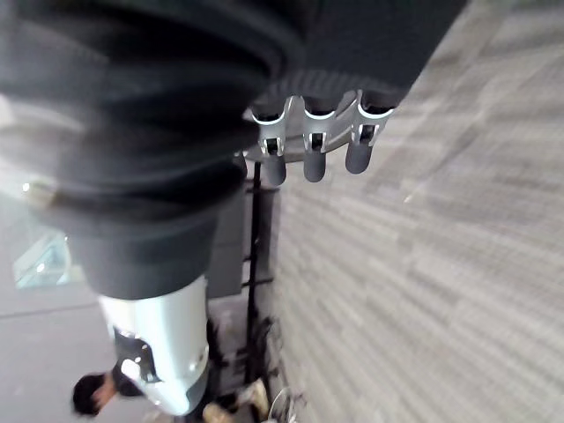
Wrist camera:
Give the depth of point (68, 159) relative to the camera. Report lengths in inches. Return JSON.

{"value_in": 2.2}

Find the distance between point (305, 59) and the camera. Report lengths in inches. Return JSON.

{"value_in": 2.5}

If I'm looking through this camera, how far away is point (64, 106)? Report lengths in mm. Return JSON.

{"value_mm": 49}

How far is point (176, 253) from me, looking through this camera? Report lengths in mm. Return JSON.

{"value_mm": 88}

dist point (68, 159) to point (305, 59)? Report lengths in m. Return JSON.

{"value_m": 0.056}

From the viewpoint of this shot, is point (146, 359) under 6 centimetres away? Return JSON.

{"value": false}

